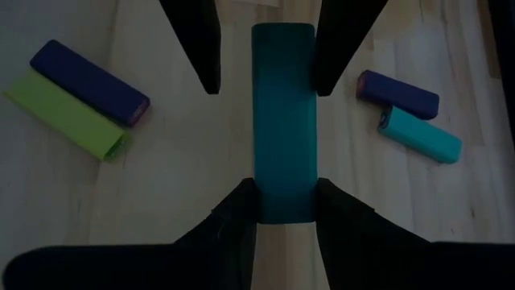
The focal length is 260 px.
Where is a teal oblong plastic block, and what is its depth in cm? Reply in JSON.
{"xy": [283, 40], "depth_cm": 9.5}
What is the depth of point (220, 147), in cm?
20.2
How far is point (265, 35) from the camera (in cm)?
9.5
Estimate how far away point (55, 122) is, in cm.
17.0
